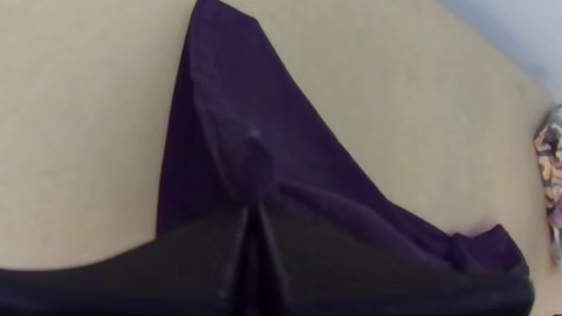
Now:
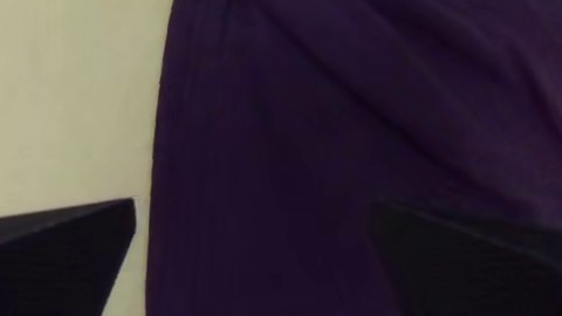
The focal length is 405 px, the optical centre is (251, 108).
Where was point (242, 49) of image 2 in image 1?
[254, 128]
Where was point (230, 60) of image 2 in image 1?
[243, 135]
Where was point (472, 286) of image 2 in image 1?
on the gripper
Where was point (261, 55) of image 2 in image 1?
[267, 136]
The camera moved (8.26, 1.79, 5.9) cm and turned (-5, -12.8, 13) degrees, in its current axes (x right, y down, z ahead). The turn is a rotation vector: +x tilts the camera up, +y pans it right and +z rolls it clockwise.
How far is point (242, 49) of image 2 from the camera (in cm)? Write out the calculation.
In image 1: (254, 128)
Lens distortion: small
Without the rotation = (254, 128) rotated by (5, 12.8, -13) degrees = (346, 81)
Disparity in x = 346 - 242 = 104 px
Pixels from centre = 346 - 251 = 95 px
Depth = (focal length * move right - pixels from centre * move ahead) / disparity = (405 * 8.26 - 95 * 5.9) / 104 = (3345.3 - 560.5) / 104 = 2784.8 / 104 = 26.8 cm
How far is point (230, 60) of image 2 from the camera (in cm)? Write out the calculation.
In image 1: (243, 135)
Lens distortion: small
Without the rotation = (243, 135) rotated by (5, 12.8, -13) degrees = (336, 91)
Disparity in x = 336 - 230 = 106 px
Pixels from centre = 336 - 251 = 85 px
Depth = (focal length * move right - pixels from centre * move ahead) / disparity = (405 * 8.26 - 85 * 5.9) / 106 = (3345.3 - 501.5) / 106 = 2843.8 / 106 = 26.8 cm
